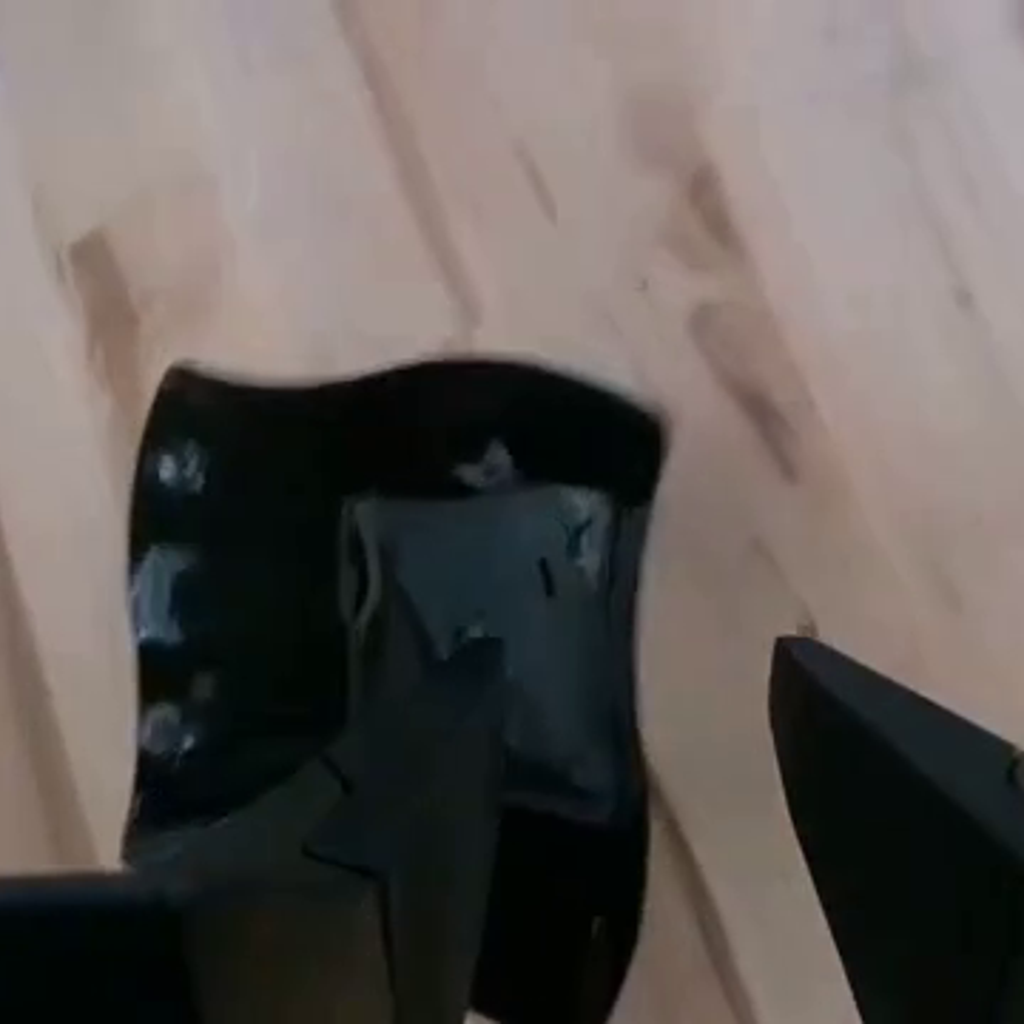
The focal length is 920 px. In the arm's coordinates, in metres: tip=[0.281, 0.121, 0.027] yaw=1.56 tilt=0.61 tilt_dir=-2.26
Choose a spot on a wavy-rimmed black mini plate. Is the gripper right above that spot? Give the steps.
Wavy-rimmed black mini plate: pixel (382, 661)
Spot straight below the gripper: (746, 637)
Gap right in the image ~ -0.042 m
Gap up in the image ~ -0.001 m
Image right, in the arm's axes = (cos(yaw), sin(yaw)) = (cos(1.56), sin(1.56)) = (0.011, 1.000)
Image up, in the arm's axes = (-sin(yaw), cos(yaw)) = (-1.000, 0.011)
Move = gap right * image right + gap up * image up = -0.042 * (0.011, 1.000) + (-0.001) * (-1.000, 0.011) = (0.001, -0.042) m
Target = tip + move = (0.281, 0.121) + (0.001, -0.042) = (0.282, 0.079) m
Distance to move = sqrt(0.001**2 + (-0.042)**2) = 0.042 m
Lined up (within 0.02 m)? 0.042 >= 0.02, so no
